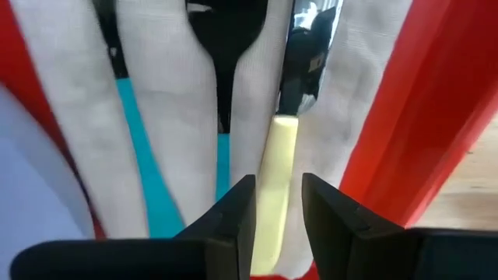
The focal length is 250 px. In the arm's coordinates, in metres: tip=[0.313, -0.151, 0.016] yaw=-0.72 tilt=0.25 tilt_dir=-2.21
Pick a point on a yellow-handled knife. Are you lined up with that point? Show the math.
Yellow-handled knife: at (281, 147)
Going straight down, the gripper lands at: (277, 184)
Error right in the image ~ 0.000 m
Error up in the image ~ 0.016 m
Image right, in the arm's axes = (cos(yaw), sin(yaw)) = (cos(-0.72), sin(-0.72)) = (0.752, -0.659)
Image up, in the arm's axes = (-sin(yaw), cos(yaw)) = (0.659, 0.752)
Move = error right * image right + error up * image up = 0.000 * (0.752, -0.659) + 0.016 * (0.659, 0.752) = (0.011, 0.012) m
Target = tip + move = (0.313, -0.151) + (0.011, 0.012) = (0.324, -0.139) m
Distance to move = sqrt(0.011**2 + 0.012**2) = 0.016 m
Lined up (within 0.02 m)? 0.016 < 0.02, so yes
